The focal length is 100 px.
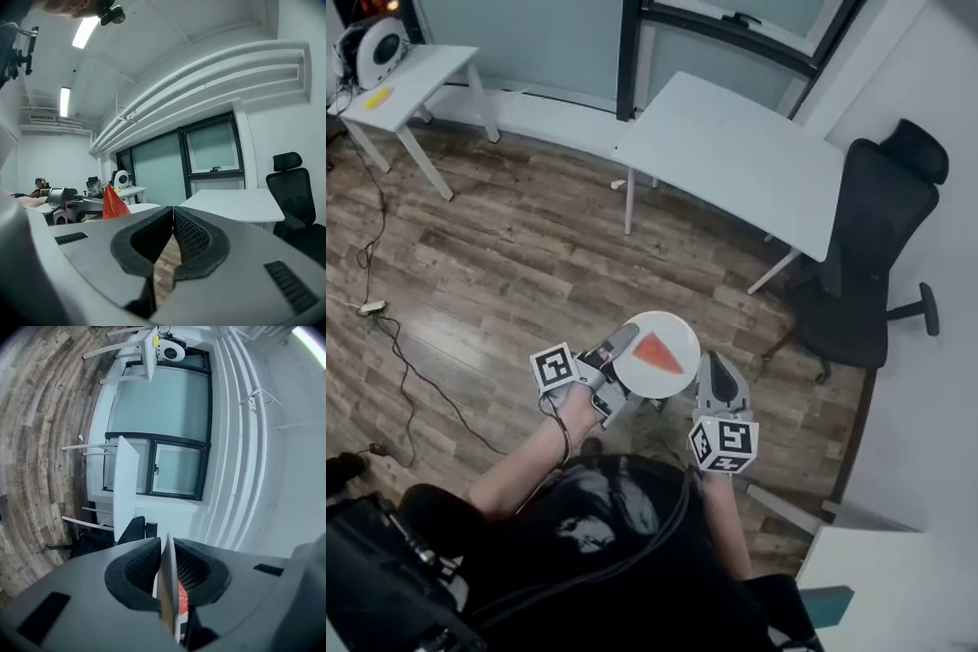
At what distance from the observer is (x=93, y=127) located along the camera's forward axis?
3.308 m

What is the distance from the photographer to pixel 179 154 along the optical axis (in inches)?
68.58

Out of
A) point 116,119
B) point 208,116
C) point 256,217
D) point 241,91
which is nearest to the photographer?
point 256,217

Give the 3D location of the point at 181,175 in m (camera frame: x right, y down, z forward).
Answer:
(0.345, 0.243, 1.741)

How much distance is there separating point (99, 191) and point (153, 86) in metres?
3.471

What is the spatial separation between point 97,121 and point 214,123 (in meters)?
4.122

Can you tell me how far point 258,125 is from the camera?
715 mm

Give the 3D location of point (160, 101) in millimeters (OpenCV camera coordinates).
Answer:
(-43, -820, 1144)

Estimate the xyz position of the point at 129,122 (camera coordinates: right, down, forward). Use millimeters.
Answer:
(-621, -734, 1657)

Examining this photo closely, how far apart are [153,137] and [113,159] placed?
1959mm

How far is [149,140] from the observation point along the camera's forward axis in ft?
7.262

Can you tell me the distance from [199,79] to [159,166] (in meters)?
1.706

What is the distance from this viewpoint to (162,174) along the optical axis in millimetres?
2048

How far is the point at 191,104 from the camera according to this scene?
1.201m

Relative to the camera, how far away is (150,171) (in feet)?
7.522

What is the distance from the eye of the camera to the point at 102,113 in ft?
9.549

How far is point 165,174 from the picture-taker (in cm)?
198.9

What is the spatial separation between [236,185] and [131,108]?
1.892 metres

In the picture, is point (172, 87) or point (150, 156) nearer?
point (172, 87)

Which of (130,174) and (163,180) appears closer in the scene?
(163,180)

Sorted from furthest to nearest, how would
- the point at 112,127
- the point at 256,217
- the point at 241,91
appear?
the point at 112,127 → the point at 241,91 → the point at 256,217

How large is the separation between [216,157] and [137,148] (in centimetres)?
200.3
